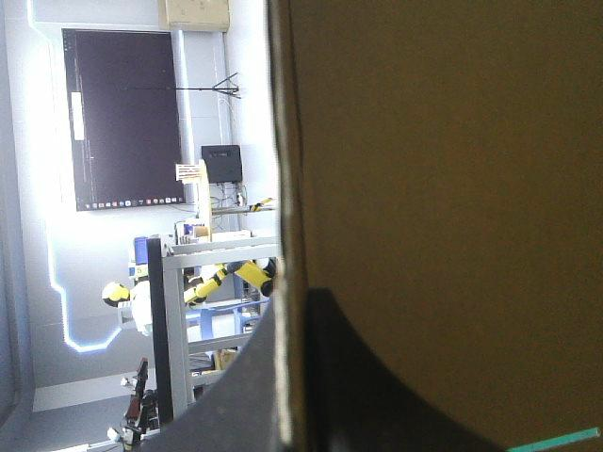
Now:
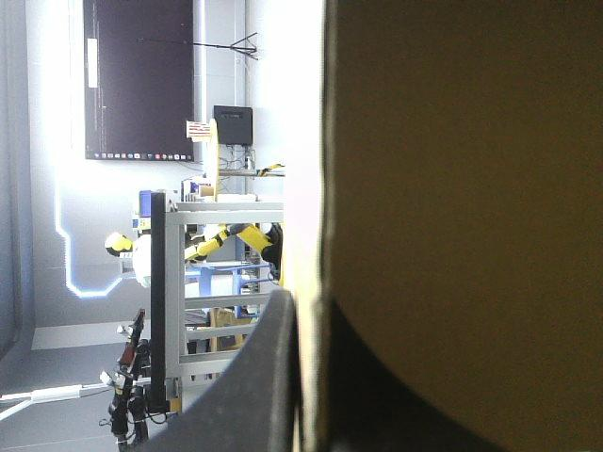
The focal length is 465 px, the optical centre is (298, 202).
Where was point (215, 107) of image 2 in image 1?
[202, 148]
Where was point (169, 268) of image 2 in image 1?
[169, 313]
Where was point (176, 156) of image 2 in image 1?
[167, 200]
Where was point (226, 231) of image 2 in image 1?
[224, 269]
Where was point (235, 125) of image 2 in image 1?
[223, 164]
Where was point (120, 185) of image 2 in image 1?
[113, 234]
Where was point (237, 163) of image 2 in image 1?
[229, 200]
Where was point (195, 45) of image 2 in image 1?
[178, 90]
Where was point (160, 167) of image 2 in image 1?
[153, 212]
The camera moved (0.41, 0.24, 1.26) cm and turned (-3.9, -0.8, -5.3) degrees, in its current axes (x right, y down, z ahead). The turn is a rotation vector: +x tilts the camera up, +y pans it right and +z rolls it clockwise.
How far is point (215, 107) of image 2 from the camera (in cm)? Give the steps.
Match in image 1: (202, 148)
Lens distortion: small
Corrected for the turn = (202, 148) rotated by (3.9, 0.8, 5.3) degrees = (215, 107)
Parallax in x = 215 − 215 = 0 px, too small to triangulate
Depth by eye ≈ 712.0 cm
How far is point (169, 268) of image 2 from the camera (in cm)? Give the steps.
Match in image 1: (169, 313)
Lens distortion: small
Corrected for the turn = (169, 313) rotated by (3.9, 0.8, 5.3) degrees = (169, 268)
Parallax in x = 169 − 169 = 0 px, too small to triangulate
Depth by eye ≈ 204.9 cm
